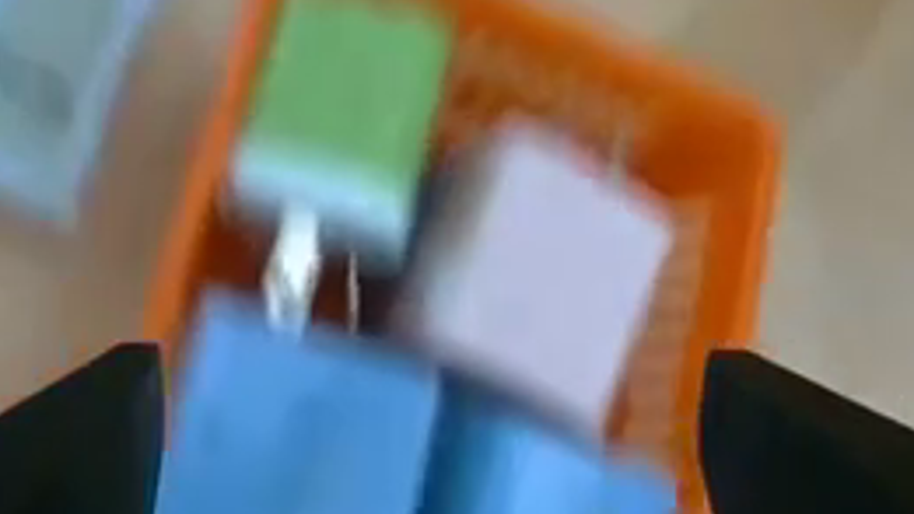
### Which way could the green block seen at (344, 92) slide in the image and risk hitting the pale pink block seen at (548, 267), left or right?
right

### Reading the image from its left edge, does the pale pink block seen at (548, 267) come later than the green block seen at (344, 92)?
yes

